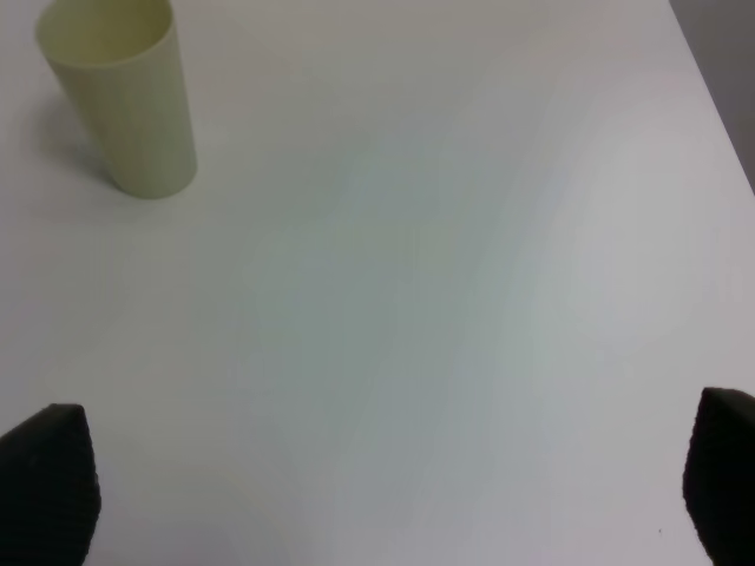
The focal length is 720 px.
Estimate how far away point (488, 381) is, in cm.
39.8
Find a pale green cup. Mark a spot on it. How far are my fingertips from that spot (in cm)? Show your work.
Where the fingertips would meet: pixel (394, 462), depth ≈ 12.0 cm
Pale green cup: pixel (123, 96), depth ≈ 38.0 cm
Ahead = object depth - fingertip depth = 38.0 - 12.0 = 26.0 cm
Right of the fingertips ≈ -13.7 cm
Down from the fingertips ≈ -12.8 cm
Total distance = √(ahead² + right² + down²) = √(26.0² + (-13.7)² + (-12.8)²) = 32.1 cm
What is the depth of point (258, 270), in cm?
43.4
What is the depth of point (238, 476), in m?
0.355
